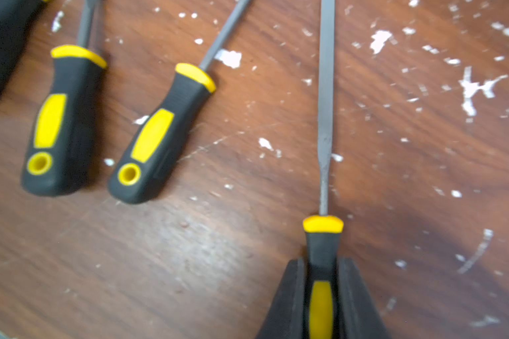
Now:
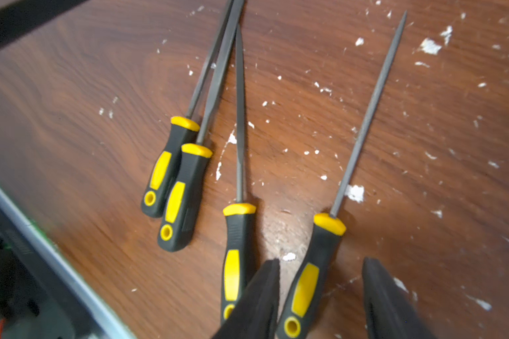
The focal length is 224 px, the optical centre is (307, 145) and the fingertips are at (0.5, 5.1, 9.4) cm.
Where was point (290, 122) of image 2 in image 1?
out of view
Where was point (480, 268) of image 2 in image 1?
[337, 128]
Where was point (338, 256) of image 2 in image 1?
[204, 118]
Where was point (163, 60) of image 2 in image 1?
out of view
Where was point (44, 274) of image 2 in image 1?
out of view
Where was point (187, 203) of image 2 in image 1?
out of view
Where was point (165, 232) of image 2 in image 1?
out of view
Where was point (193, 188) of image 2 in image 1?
[7, 26]
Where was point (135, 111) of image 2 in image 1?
out of view
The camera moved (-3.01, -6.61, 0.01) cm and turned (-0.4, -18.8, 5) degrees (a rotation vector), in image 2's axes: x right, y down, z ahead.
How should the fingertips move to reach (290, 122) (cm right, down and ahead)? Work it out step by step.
In image 1: out of view, so can't triangulate
Depth by eye ~ 14.3 cm
Right of the camera ~ -1.1 cm
Down from the camera ~ -1.3 cm
Offset = (right, down, depth) - fingertips = (-1.1, -1.3, 14.3) - (0.5, 5.1, 9.4) = (-1.6, -6.4, 4.9) cm
Would the fingertips close on that exact spot? no
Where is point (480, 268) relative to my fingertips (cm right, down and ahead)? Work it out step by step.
In image 1: (337, 128)
Lens distortion: small
Corrected for the turn = (337, 128) rotated by (0.4, 18.8, -5) degrees = (416, 118)
Shift in y = 118 - 268 = -150 px
Pixels from centre = 118 - 145 = -27 px
Depth = (focal length * move down - pixels from centre * move ahead) / shift = (224 * (-6.61) - (-27) * 0.01) / (-150) = (-1480.64 - (-0.27)) / (-150) = -1480.37 / (-150) = 9.9 cm
Right of the camera ~ 7.6 cm
Down from the camera ~ 5.1 cm
Offset = (right, down, depth) - fingertips = (7.6, 5.1, 9.9) - (0.5, 5.1, 9.4) = (7.1, 0.0, 0.5) cm
Would the fingertips close on that exact spot? no
